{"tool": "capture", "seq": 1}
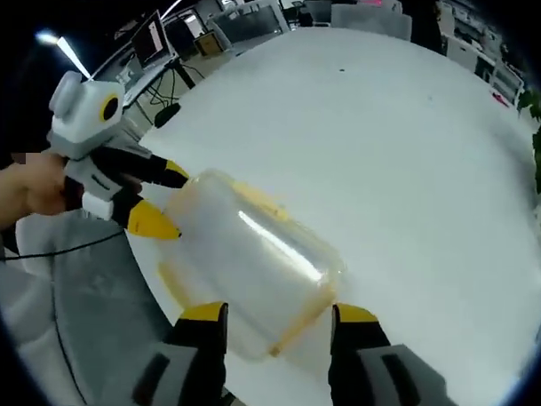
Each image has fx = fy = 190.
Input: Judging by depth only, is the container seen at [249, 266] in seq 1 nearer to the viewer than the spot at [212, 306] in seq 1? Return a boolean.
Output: false
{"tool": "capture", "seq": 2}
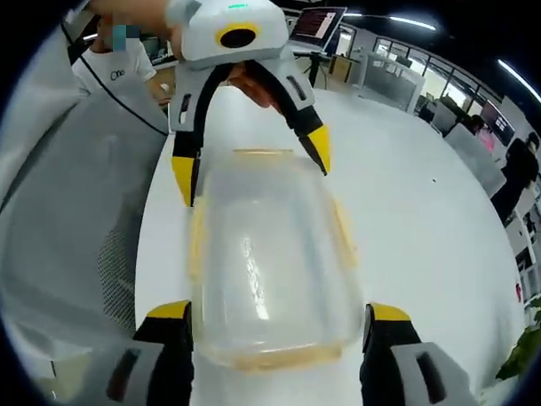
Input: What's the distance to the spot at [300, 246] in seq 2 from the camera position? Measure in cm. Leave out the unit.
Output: 17.6
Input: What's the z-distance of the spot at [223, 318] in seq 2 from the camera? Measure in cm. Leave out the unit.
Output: 12.4
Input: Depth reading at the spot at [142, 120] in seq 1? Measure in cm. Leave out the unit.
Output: 146.6
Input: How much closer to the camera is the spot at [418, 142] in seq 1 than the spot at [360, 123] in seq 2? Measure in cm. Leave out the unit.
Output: 22.8
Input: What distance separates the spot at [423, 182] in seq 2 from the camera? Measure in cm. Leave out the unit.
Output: 31.6
